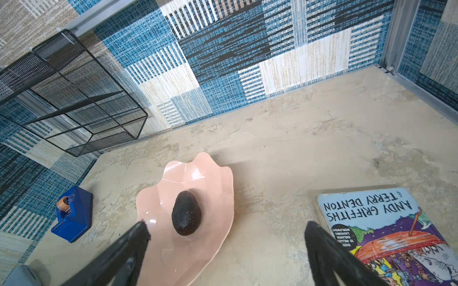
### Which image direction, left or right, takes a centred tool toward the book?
right

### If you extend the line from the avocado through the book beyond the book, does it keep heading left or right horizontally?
right

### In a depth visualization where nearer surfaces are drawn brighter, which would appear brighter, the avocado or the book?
the book

